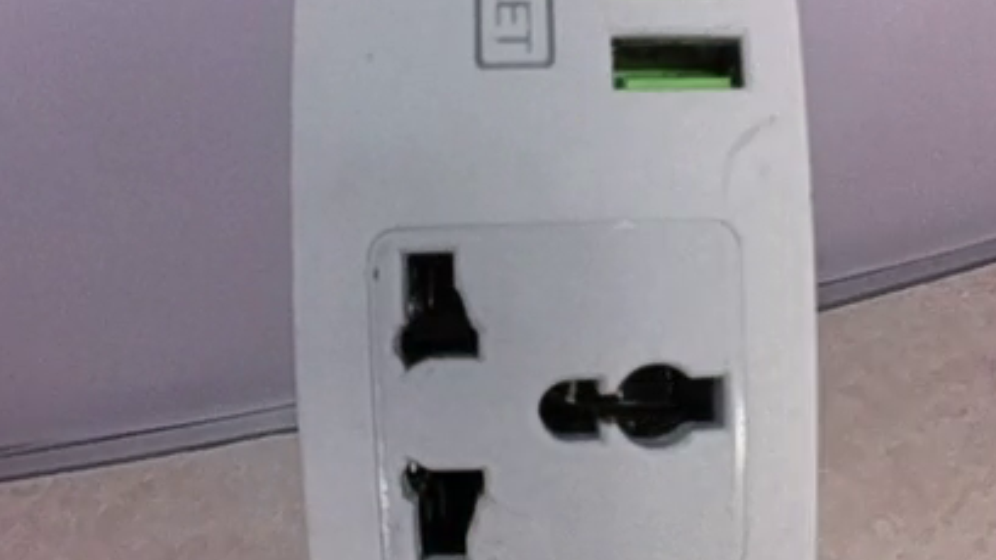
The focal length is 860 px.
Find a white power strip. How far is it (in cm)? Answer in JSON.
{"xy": [558, 242], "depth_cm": 7.6}
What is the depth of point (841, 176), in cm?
66.0
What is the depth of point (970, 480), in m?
0.561
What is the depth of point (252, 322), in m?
0.582
